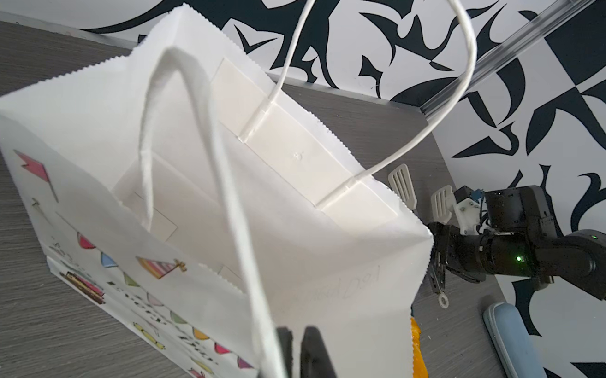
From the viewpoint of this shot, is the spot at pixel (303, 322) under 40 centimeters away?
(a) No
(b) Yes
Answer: (b) Yes
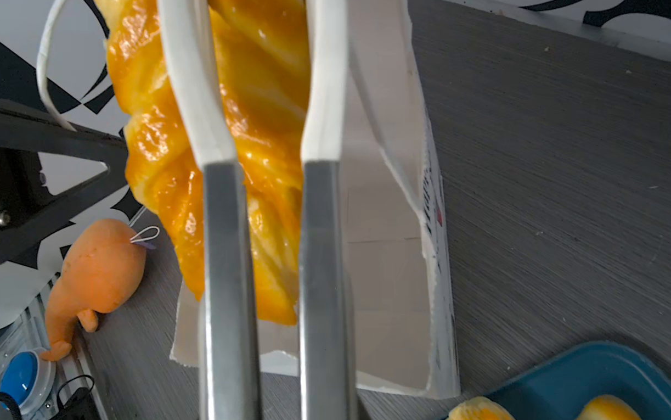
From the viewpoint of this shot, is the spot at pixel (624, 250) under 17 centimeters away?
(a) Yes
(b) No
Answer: (b) No
